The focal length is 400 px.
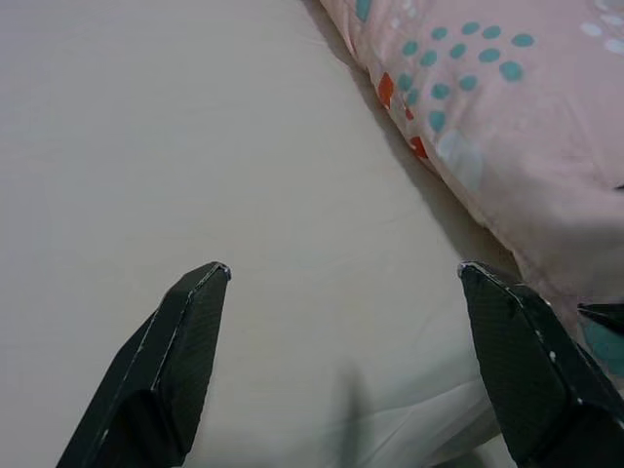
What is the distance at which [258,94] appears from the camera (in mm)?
387

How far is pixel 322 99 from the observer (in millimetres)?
381

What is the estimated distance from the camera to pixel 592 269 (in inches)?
8.15

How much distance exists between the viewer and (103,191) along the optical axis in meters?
0.293

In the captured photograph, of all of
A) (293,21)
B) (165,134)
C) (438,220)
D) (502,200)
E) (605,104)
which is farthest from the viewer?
(293,21)

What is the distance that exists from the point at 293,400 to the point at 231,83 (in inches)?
12.44

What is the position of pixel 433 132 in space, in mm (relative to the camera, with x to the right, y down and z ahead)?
(81, -75, 286)

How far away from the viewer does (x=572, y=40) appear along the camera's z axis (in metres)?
0.242

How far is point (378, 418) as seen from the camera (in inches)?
8.30

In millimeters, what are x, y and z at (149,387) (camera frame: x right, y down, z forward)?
(-28, 24, 67)

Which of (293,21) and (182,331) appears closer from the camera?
(182,331)

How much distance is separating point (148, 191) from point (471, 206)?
22.7 centimetres

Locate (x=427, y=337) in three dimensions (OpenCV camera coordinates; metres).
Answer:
(0.062, 0.057, 0.231)

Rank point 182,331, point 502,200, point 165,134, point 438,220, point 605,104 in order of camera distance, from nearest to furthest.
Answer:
1. point 182,331
2. point 605,104
3. point 502,200
4. point 438,220
5. point 165,134

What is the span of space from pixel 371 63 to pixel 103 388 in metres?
0.365

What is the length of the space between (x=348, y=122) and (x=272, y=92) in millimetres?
87

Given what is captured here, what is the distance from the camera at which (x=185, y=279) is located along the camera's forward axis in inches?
3.77

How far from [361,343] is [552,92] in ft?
0.567

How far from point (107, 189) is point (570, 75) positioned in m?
0.305

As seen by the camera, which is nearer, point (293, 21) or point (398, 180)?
point (398, 180)

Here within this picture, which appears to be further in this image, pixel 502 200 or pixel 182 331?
pixel 502 200

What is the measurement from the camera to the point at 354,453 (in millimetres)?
205

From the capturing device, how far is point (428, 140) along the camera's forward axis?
29.4 centimetres
